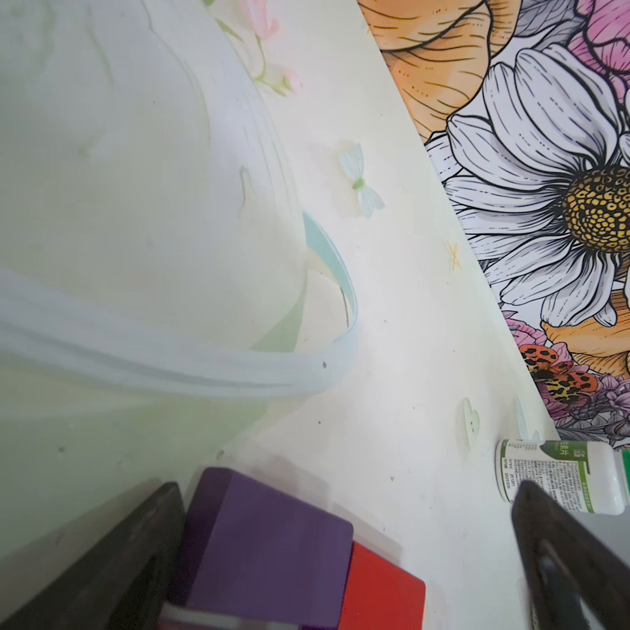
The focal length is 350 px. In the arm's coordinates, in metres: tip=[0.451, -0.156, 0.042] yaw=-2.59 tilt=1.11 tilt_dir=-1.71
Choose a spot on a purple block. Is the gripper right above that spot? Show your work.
Purple block: pixel (262, 540)
Going straight down, the gripper lands at: (287, 493)
Gap right in the picture: about -0.009 m
Gap up in the picture: about -0.009 m
Picture right, in the arm's axes = (cos(yaw), sin(yaw)) = (cos(-2.59), sin(-2.59)) = (-0.852, -0.524)
Picture up, in the arm's axes = (-sin(yaw), cos(yaw)) = (0.524, -0.852)
Move = gap right * picture right + gap up * picture up = -0.009 * (-0.852, -0.524) + (-0.009) * (0.524, -0.852) = (0.003, 0.012) m
Goal = tip + move = (0.451, -0.156) + (0.003, 0.012) = (0.454, -0.144) m
Length of the move = sqrt(0.003^2 + 0.012^2) = 0.012 m
Lined up (within 0.02 m)? 0.012 < 0.02, so yes
